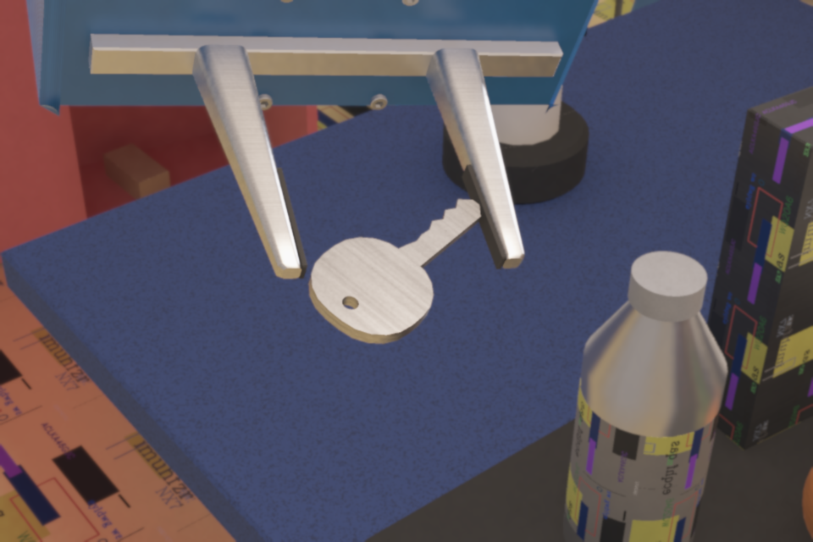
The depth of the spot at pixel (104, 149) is 216 centimetres.
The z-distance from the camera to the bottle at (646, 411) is 54 centimetres.
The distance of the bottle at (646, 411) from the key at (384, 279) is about 26 centimetres.
